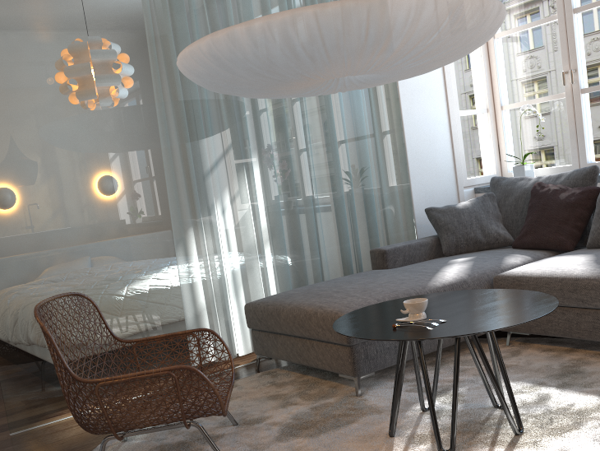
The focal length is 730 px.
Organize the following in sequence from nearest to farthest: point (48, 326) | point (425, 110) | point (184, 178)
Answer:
point (48, 326) → point (184, 178) → point (425, 110)

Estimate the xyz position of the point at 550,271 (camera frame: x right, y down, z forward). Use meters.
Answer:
(1.25, 0.23, 3.62)

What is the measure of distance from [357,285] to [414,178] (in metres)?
1.47

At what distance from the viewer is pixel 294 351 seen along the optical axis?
12.3 feet

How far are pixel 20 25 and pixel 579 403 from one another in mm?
3147

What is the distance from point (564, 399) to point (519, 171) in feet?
8.45

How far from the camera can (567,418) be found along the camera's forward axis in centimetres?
271

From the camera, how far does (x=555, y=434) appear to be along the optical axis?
101 inches

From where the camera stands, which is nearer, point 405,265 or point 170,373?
point 170,373

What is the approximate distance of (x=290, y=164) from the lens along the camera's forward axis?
457 centimetres

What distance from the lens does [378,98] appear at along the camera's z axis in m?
4.98

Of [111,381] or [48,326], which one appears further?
[48,326]

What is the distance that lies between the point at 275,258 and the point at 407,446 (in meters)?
2.01

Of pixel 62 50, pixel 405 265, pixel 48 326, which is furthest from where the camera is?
pixel 405 265

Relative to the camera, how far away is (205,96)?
4.26m

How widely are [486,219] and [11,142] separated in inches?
112

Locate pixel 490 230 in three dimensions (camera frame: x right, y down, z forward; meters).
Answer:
(1.21, 0.03, 4.62)

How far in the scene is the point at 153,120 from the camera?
4.08 meters

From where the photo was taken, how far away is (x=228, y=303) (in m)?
4.29

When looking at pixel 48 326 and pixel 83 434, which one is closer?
pixel 48 326

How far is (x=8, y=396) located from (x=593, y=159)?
38615 millimetres

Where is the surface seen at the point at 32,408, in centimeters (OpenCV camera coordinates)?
(-136, 93, 365)

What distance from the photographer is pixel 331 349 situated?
348 cm
